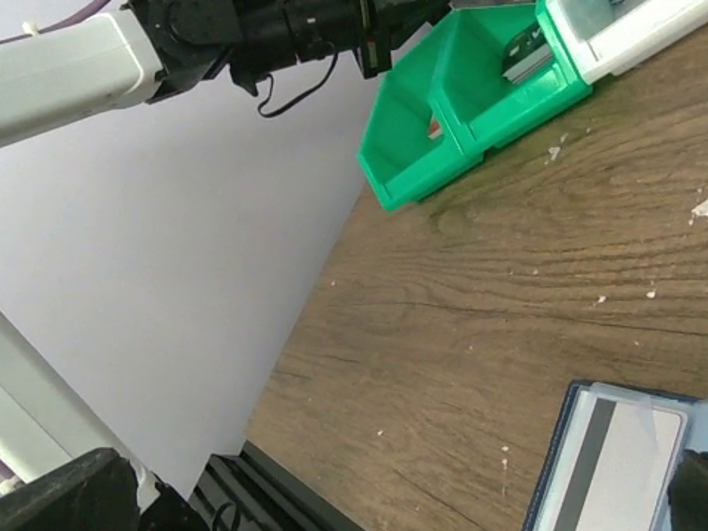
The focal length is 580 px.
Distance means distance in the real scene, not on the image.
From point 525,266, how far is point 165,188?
0.478 meters

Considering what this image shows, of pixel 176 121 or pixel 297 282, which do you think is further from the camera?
pixel 297 282

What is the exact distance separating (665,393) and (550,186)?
208mm

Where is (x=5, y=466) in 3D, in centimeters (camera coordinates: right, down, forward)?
(-22.7, 13.1, 38.4)

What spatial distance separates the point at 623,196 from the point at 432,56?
332mm

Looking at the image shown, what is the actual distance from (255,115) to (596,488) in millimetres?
642

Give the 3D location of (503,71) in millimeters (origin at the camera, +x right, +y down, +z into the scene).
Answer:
(151, -195, 572)

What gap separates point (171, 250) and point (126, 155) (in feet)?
0.402

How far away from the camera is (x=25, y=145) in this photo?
2.152 feet

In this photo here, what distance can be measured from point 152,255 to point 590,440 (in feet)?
1.872

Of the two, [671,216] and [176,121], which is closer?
[671,216]

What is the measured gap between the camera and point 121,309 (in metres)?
0.699

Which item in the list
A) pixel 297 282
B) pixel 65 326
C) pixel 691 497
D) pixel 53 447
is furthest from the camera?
pixel 297 282

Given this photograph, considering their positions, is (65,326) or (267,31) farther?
(65,326)

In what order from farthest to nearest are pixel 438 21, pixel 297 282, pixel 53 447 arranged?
1. pixel 297 282
2. pixel 438 21
3. pixel 53 447

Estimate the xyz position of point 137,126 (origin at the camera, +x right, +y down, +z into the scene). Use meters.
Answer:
(-0.258, -0.167, 0.710)

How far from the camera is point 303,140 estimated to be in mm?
808

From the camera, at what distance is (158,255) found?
0.719 metres

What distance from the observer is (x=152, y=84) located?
17.63 inches

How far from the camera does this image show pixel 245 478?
64.5 centimetres

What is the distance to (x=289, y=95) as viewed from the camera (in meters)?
0.800

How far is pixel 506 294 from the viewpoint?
1.383ft

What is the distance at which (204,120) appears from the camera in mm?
746
